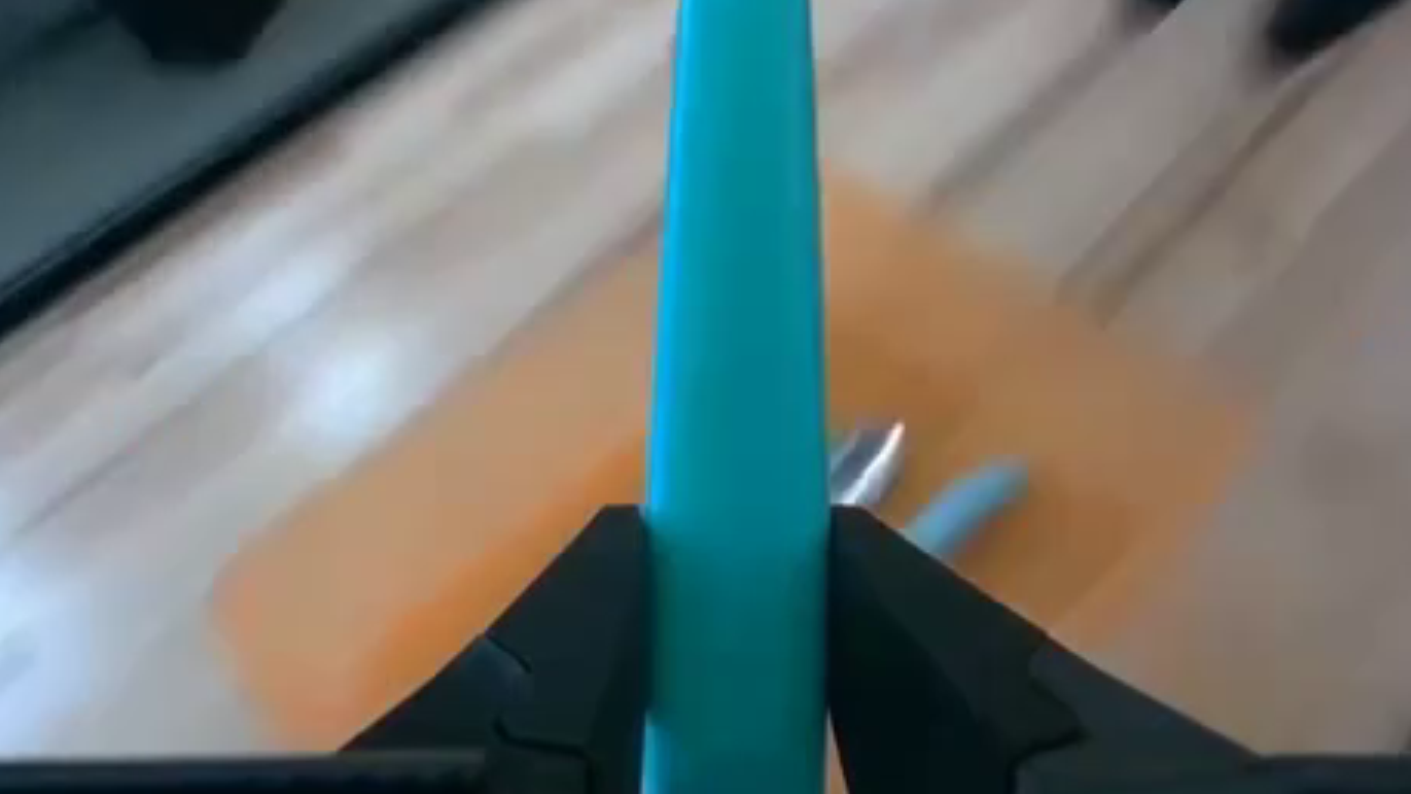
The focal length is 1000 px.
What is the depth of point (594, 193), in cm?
48.9
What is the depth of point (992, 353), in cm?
37.6
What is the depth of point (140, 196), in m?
0.554
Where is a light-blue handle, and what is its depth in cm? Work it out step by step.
Pixel: (739, 520)
Opposite edges: (659, 329), (819, 329)
Span in the image = 819 - 659 = 160 px
Real span: about 1.7 cm
Distance = focal length * real span / span in the image = 1000 * 1.7 / 160 = 10.6 cm
